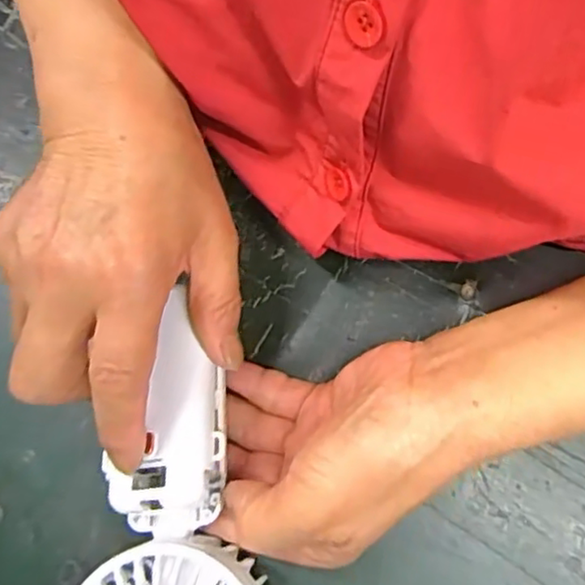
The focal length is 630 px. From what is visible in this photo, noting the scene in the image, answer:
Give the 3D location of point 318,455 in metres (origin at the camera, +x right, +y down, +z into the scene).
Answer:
(0.012, 0.058, 0.239)

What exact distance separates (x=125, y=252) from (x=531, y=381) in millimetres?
156

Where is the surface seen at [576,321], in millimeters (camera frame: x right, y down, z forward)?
(110, 11, 232)

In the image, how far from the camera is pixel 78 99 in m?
0.26

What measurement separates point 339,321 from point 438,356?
8.4 cm

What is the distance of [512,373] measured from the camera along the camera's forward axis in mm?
230

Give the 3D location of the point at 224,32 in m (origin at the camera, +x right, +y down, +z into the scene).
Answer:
(-0.025, -0.100, 0.236)

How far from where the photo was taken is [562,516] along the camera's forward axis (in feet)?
0.95

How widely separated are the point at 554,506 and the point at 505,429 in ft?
0.30

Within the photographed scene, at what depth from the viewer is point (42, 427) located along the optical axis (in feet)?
1.12

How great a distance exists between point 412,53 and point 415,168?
48 mm

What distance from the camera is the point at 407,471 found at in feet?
0.75

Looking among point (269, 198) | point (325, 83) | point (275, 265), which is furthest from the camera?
point (275, 265)

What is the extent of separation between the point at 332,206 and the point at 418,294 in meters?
0.08

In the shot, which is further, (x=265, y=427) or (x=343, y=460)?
(x=265, y=427)

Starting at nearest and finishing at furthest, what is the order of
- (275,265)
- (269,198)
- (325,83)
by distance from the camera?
(325,83)
(269,198)
(275,265)

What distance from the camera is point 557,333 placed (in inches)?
9.14

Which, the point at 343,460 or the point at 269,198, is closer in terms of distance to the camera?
the point at 343,460

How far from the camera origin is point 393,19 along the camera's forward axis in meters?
0.19

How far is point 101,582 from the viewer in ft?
0.91

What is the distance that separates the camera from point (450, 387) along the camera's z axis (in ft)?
0.77

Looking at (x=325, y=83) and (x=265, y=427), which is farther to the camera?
(x=265, y=427)

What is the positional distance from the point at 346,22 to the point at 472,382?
136 millimetres
